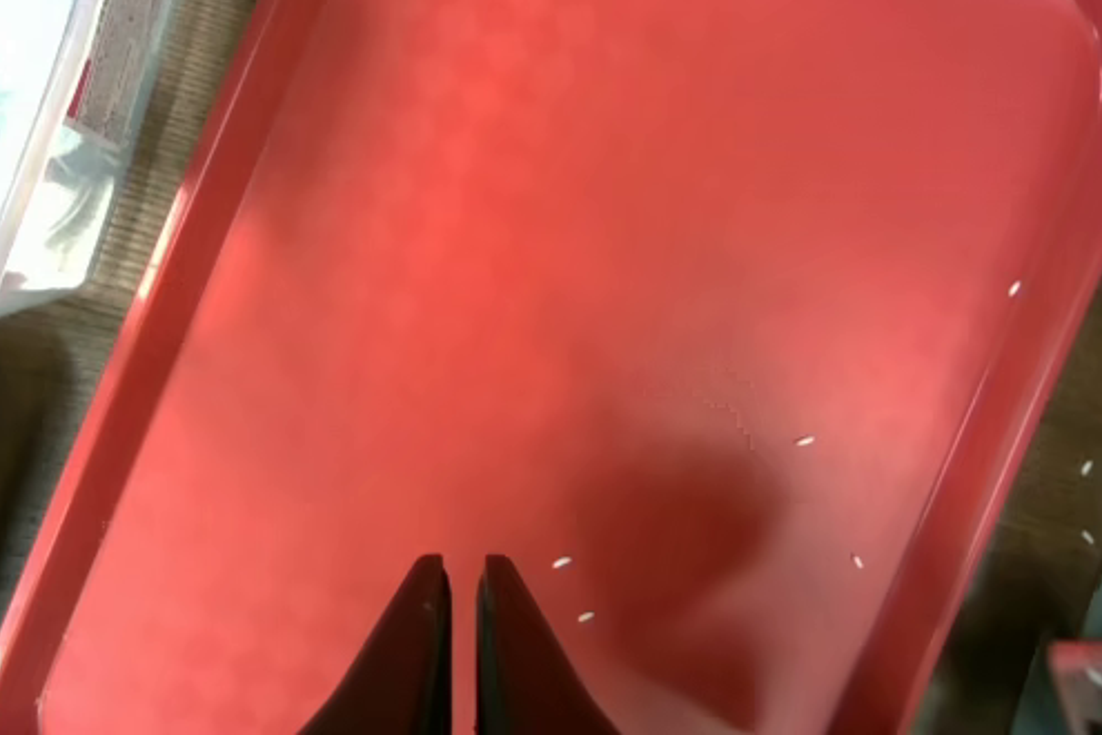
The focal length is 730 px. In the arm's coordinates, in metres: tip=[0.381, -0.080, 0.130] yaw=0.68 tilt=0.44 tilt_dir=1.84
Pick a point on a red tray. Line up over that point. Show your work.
Red tray: pixel (675, 190)
Going straight down, the gripper lands at: (385, 416)
Offset right in the picture ≈ 0.097 m
Offset up in the picture ≈ 0.076 m
Picture right, in the arm's axes = (cos(yaw), sin(yaw)) = (cos(0.68), sin(0.68)) = (0.778, 0.629)
Picture up, in the arm's axes = (-sin(yaw), cos(yaw)) = (-0.629, 0.778)
Move = offset right * picture right + offset up * picture up = 0.097 * (0.778, 0.629) + 0.076 * (-0.629, 0.778) = (0.028, 0.120) m
Target = tip + move = (0.381, -0.080) + (0.028, 0.120) = (0.409, 0.040) m
Length of the move = sqrt(0.028^2 + 0.120^2) = 0.123 m
Already lined up (within 0.02 m)? 0.123 >= 0.02, so no
